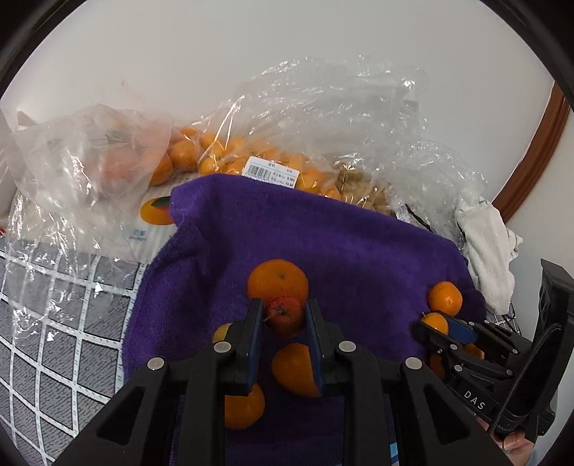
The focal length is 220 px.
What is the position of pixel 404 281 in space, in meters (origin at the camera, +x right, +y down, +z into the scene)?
(0.131, 0.036, 0.213)

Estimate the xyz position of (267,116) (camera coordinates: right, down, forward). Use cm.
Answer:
(-1.9, -15.1, 21.9)

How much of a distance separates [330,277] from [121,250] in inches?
6.96

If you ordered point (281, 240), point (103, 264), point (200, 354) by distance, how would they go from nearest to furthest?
1. point (200, 354)
2. point (103, 264)
3. point (281, 240)

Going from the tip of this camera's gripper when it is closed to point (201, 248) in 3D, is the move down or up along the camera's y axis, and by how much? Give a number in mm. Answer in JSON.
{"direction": "up", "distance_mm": 35}

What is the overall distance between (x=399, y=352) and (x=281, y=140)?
25.3 centimetres

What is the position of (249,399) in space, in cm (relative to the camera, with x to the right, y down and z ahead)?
(-1.7, 7.6, 9.2)

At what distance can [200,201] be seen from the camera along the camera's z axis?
6.13 inches

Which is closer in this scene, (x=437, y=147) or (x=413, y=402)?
(x=413, y=402)

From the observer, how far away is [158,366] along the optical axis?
0.06 m

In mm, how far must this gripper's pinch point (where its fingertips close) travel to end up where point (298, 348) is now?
27

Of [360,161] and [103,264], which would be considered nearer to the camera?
[103,264]

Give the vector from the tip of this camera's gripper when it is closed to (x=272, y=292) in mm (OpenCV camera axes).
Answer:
(-7, -8, 3)

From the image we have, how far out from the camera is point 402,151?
0.862 feet

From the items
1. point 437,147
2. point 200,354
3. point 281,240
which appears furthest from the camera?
point 437,147

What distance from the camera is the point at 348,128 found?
0.25 m

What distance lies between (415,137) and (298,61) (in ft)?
0.66

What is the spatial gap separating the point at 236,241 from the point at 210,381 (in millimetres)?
130

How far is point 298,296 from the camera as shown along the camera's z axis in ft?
0.45

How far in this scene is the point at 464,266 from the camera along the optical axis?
0.751 ft

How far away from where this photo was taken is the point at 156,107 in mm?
222

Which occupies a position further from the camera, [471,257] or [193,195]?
[471,257]

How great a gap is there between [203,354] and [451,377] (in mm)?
156

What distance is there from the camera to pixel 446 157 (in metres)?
0.26

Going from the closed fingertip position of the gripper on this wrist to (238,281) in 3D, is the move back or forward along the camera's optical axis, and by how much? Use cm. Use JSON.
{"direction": "forward", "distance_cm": 3.0}

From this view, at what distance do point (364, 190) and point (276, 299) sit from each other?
0.20 m

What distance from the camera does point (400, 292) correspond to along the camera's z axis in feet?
0.66
